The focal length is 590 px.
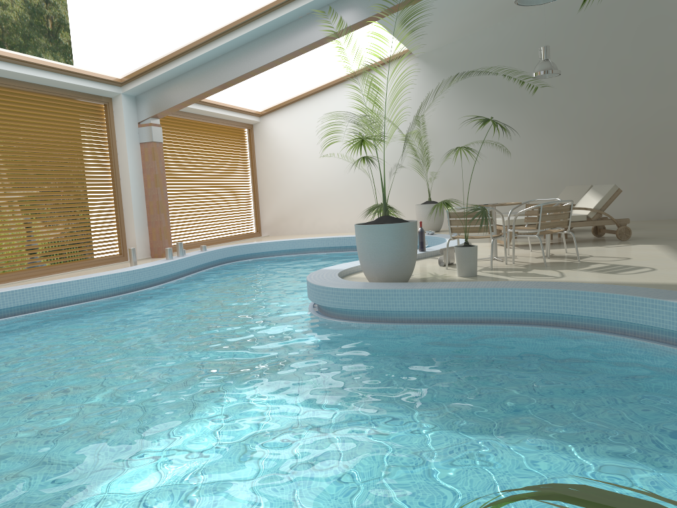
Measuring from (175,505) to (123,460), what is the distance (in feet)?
1.98

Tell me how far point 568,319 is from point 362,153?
410 inches

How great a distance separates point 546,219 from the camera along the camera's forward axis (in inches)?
267

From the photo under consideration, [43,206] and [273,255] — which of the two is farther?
[273,255]

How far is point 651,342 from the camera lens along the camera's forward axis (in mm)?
4252

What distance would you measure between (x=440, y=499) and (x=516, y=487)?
318 mm

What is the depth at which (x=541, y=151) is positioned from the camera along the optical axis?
13289mm

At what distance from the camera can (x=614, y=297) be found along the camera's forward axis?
4464 millimetres

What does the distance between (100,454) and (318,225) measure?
41.3 ft

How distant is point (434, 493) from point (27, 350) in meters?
4.39

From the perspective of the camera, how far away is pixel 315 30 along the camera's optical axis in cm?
963

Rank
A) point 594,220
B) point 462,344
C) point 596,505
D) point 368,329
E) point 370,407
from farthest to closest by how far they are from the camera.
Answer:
point 594,220 > point 368,329 > point 462,344 > point 370,407 > point 596,505

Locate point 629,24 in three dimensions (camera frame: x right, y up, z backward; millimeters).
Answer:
(6155, 4856, -12392)

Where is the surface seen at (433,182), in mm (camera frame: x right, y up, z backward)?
(2300, 1723, -14212)

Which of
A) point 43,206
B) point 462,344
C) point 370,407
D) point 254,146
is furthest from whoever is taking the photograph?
point 254,146

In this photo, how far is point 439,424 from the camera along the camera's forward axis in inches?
120

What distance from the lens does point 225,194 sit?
1477 centimetres

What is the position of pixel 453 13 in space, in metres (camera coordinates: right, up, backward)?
(2.31, 4.82, -11.76)

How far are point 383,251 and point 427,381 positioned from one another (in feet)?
7.54

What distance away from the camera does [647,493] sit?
233mm

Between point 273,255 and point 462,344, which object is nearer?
point 462,344

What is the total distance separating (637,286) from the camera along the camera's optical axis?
201 inches

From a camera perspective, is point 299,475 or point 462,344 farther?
point 462,344
